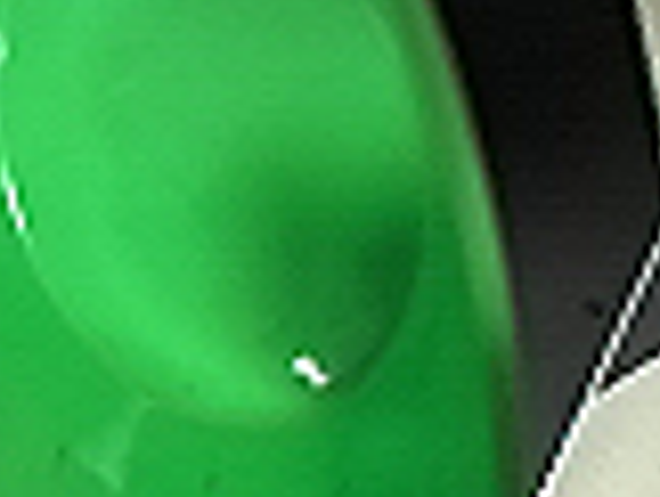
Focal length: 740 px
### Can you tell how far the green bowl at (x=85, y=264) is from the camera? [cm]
~18.5 centimetres

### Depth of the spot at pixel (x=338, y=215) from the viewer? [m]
~0.154 metres

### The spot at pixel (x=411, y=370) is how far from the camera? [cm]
~13.2 centimetres

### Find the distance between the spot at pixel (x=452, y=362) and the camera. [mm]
~115 millimetres

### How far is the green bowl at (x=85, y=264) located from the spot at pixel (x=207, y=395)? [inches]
~1.8 inches

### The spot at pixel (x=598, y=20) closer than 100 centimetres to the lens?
Yep

